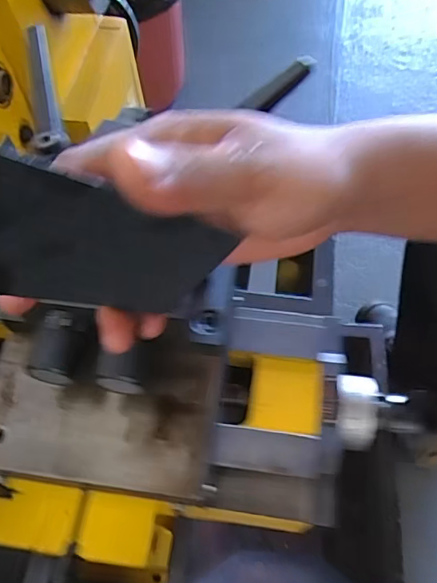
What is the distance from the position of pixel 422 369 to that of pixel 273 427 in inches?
23.08

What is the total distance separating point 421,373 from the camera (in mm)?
823

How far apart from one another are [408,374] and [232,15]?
109.6 cm

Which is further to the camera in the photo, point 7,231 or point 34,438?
point 34,438

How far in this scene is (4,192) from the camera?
6.16 inches

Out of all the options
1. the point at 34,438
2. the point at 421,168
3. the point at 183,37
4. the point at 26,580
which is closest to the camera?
the point at 421,168

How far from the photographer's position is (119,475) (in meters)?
0.287

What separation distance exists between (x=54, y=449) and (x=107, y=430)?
0.034 m

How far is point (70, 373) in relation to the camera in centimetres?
30.1

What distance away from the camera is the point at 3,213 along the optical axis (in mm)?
164

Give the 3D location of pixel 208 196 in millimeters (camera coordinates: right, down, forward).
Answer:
(-4, -33, 175)

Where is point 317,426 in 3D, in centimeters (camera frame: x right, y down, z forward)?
(6.6, 9.1, 32.0)

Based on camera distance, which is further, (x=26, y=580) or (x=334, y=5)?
(x=334, y=5)

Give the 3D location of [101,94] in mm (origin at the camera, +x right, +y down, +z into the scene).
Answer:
(-164, -271, 688)

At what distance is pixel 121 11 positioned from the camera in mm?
692

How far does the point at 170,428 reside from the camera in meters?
0.302

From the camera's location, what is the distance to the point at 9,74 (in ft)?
1.635

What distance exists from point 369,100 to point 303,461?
53.04 inches

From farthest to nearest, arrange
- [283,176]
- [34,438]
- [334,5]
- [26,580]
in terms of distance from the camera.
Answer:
[334,5]
[26,580]
[34,438]
[283,176]

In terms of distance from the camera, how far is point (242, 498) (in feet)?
1.020

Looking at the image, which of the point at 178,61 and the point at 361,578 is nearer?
the point at 361,578

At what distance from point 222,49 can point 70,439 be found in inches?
56.37

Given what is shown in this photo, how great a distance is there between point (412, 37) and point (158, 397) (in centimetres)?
161.3
